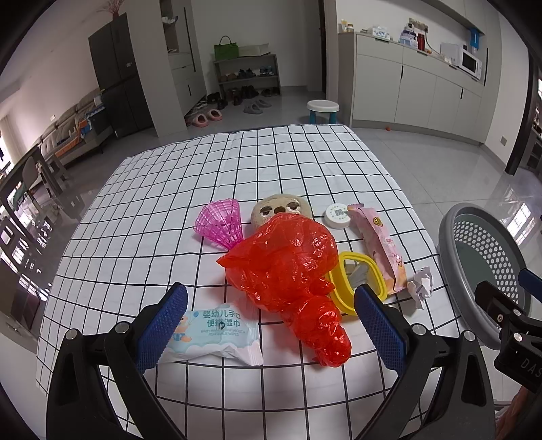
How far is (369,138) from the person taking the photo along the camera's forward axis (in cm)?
136.9

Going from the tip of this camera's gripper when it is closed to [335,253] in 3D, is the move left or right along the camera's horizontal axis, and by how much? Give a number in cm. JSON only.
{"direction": "right", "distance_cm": 5.2}

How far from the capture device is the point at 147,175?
1.376 feet

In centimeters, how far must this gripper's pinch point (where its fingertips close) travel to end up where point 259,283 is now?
3.7

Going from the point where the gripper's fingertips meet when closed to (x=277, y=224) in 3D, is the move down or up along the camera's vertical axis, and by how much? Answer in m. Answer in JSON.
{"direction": "up", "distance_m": 0.037}

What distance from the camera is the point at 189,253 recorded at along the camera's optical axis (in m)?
0.263

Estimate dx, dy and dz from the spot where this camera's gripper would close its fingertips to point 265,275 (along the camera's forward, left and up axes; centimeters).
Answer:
(3.3, 0.4, -0.4)

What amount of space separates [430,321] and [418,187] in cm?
111.2

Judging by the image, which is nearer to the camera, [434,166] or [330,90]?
[434,166]

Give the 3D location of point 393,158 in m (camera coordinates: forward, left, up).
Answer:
(1.176, -0.821, 0.458)

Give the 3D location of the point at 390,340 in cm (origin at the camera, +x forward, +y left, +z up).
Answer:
(6.5, -4.8, -4.6)

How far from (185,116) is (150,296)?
2147mm

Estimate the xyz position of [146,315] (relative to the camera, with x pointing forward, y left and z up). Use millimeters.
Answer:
(72, 54, -38)

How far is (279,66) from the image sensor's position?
2.212m

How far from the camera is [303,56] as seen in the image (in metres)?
2.096

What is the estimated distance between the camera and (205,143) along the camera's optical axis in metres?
0.479

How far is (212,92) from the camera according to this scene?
2.441 meters

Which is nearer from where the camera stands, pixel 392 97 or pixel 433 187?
pixel 433 187

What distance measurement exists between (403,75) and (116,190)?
1.911 m

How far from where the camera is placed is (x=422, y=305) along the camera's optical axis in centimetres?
16.4

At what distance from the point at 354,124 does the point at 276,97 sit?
1.284 m

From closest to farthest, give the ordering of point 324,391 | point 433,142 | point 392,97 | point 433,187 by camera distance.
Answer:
1. point 324,391
2. point 433,187
3. point 392,97
4. point 433,142

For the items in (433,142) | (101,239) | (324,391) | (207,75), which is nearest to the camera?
(324,391)

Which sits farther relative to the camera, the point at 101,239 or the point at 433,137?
the point at 433,137

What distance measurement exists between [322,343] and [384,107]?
5.921 feet

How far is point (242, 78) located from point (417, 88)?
201.3cm

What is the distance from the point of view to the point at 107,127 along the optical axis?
1.923 m
